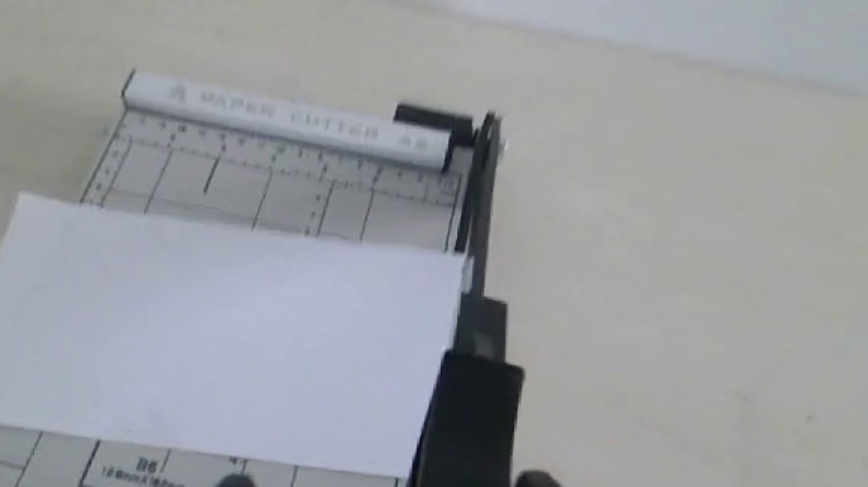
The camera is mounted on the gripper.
Before I go further, how long is the pale bar in mm? Number only. Answer: 173
Need depth of the pale bar from the camera. Answer in mm. Number only. Answer: 385
